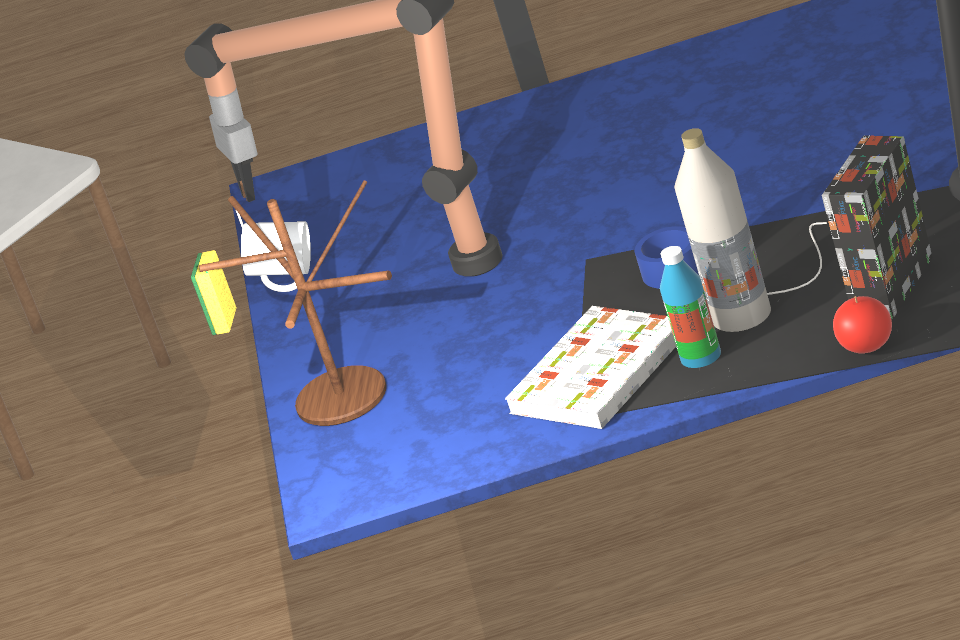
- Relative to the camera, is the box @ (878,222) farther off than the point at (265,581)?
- no
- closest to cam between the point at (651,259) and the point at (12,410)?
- the point at (651,259)
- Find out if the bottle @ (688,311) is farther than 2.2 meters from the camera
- yes
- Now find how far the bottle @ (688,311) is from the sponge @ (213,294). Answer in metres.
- ~0.69 meters
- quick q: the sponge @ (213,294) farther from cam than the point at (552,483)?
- no
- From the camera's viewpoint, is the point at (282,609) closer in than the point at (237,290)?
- yes
